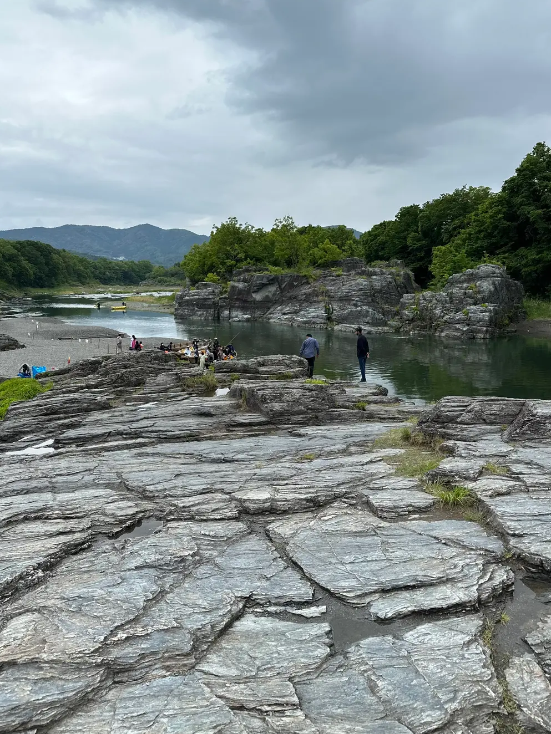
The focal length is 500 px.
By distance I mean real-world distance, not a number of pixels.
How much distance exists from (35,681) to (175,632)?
6.29 feet

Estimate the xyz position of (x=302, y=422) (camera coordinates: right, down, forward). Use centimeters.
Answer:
(112, 238, 2130)

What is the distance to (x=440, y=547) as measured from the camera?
991 cm

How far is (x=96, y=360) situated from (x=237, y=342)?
4252 cm

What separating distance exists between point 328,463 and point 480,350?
193 feet

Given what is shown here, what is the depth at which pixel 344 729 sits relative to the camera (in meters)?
5.96

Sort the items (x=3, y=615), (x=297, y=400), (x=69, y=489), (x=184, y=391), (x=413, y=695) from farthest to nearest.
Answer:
(x=184, y=391), (x=297, y=400), (x=69, y=489), (x=3, y=615), (x=413, y=695)

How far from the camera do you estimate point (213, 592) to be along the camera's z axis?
863cm

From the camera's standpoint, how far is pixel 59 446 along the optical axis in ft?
64.7

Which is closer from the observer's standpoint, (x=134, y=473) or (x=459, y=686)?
(x=459, y=686)

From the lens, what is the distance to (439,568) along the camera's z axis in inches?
362

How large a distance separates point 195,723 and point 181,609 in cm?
229

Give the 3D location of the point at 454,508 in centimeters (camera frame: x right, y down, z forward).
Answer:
(413, 327, 1171)

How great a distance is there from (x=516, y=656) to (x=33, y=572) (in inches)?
320

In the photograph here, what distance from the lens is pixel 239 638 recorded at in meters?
7.56

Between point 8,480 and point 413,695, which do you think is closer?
point 413,695

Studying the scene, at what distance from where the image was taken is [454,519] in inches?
440

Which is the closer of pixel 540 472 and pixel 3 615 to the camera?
pixel 3 615

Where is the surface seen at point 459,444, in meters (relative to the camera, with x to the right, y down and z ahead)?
(5.77, 2.45, 15.87)

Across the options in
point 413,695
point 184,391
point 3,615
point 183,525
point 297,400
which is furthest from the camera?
point 184,391

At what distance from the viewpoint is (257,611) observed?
8252 millimetres

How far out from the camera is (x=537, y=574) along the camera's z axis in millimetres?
9213

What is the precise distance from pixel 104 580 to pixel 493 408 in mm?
15438
